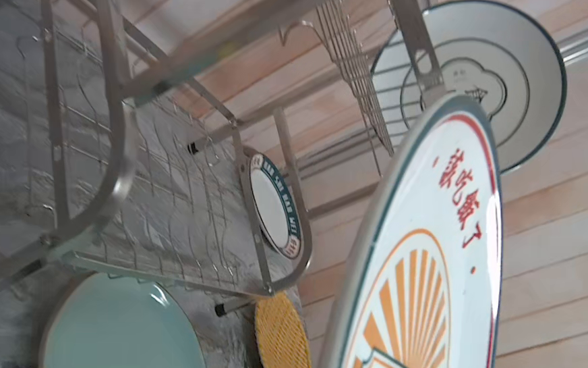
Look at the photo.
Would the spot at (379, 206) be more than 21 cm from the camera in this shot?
no
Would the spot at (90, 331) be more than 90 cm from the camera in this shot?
no
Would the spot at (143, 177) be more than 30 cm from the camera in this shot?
yes
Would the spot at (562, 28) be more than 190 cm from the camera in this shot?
no
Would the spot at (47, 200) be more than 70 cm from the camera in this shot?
no
